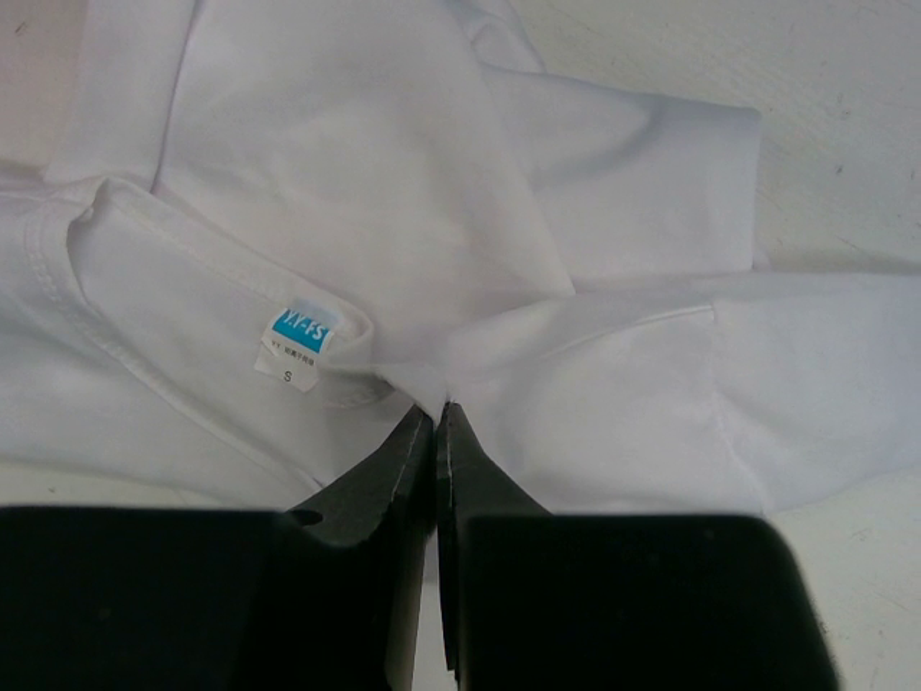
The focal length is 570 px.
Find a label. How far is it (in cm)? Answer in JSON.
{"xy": [298, 334], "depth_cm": 20.0}
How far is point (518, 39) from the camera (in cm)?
21.1
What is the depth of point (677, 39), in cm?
23.0
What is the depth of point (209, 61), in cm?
19.2
